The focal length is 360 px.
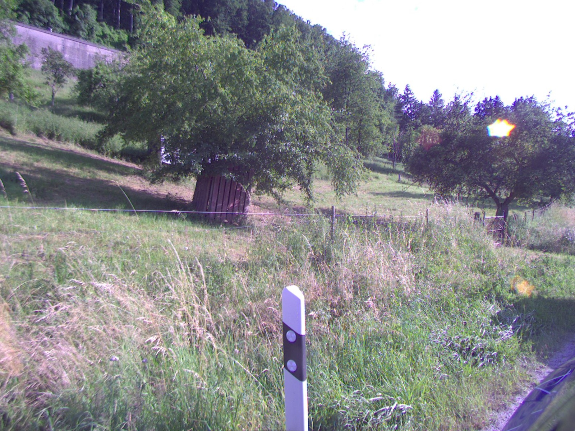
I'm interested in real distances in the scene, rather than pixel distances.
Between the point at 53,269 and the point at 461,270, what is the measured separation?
7.60 m

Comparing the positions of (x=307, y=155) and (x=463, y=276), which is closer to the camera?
(x=463, y=276)

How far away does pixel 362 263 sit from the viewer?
227 inches

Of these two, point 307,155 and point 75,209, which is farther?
point 307,155

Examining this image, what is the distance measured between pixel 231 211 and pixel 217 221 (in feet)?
2.18

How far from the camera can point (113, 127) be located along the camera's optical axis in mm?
14923

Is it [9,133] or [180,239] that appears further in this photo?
[9,133]

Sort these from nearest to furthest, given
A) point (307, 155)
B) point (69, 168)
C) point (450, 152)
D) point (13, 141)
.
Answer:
point (307, 155) < point (69, 168) < point (13, 141) < point (450, 152)

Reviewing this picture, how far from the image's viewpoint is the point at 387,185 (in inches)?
1496

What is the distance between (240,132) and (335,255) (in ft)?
13.9

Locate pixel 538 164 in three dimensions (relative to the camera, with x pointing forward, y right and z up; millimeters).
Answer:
(18502, 12254, 2409)

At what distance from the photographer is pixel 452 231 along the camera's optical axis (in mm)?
10492

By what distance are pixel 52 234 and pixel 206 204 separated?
5.13 metres

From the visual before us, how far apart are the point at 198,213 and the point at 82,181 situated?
4.36m

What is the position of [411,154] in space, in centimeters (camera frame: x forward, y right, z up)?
(2084, 700, 334)

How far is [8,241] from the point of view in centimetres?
484

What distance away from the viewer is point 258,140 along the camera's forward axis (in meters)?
10.3

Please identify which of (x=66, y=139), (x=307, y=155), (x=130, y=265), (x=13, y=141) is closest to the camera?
(x=130, y=265)

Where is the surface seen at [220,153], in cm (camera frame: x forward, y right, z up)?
(1013, -193, 172)

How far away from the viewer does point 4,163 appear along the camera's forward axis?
35.8 ft

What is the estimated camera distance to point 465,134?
20.5 m

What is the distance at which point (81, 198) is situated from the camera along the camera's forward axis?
9.07 metres

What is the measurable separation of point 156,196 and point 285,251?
8873 mm
